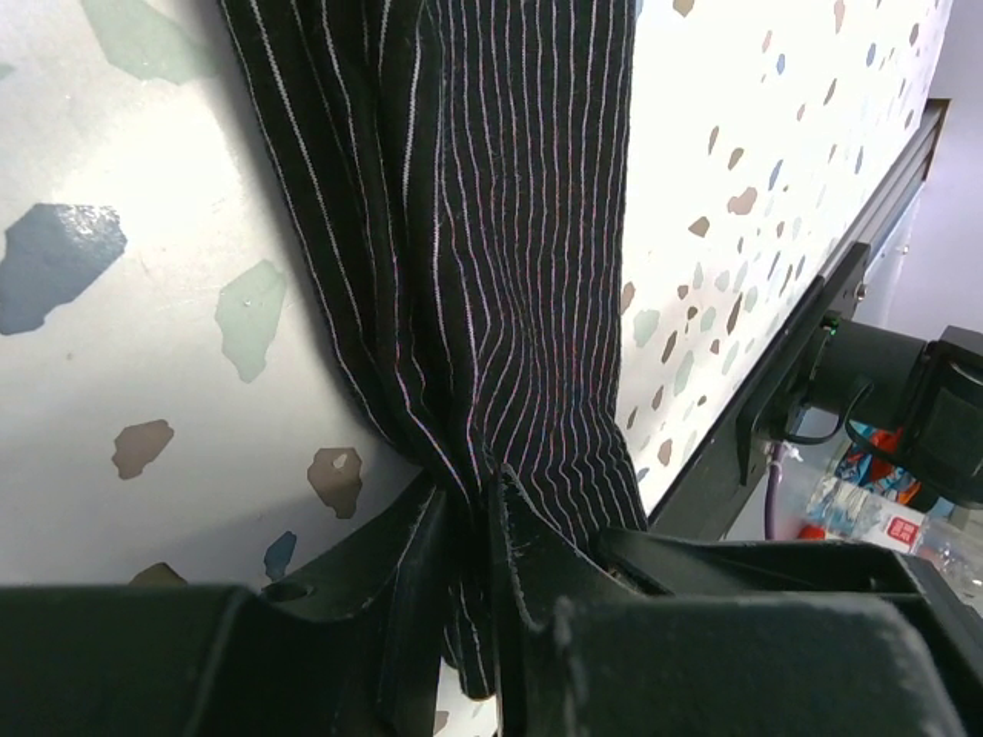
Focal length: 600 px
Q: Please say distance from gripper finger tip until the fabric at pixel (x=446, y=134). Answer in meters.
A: 0.078m
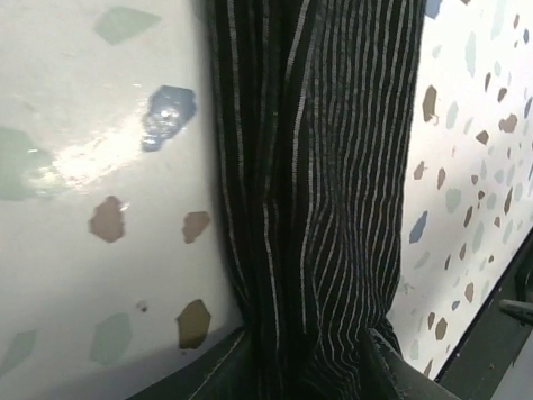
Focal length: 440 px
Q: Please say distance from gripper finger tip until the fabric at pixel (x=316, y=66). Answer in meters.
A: 0.085m
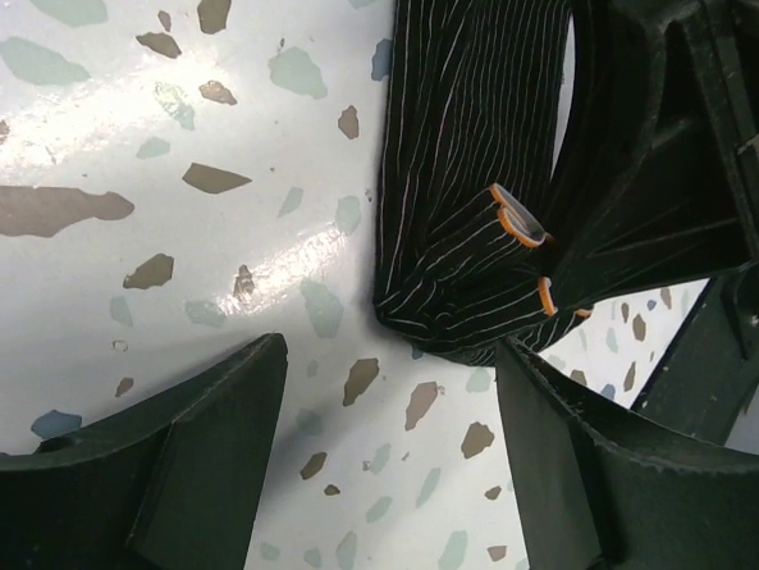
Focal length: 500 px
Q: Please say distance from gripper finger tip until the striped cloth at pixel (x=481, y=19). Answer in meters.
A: 0.131m
